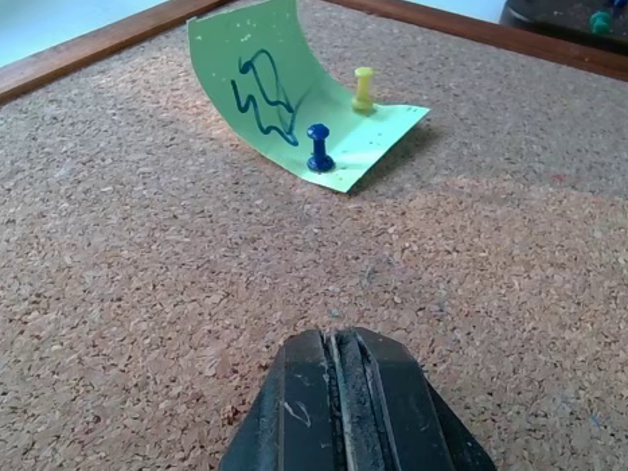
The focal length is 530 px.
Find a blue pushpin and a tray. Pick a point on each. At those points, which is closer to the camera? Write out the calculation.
Blue pushpin: at (320, 148), depth ≈ 15.3 cm
Tray: at (556, 11), depth ≈ 25.6 cm
Comparison: 15.3 < 25.6
Closer: blue pushpin
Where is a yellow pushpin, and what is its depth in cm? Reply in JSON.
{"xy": [363, 88], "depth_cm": 17.9}
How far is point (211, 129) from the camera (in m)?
0.171
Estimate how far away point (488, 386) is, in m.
0.108
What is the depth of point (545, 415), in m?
0.104
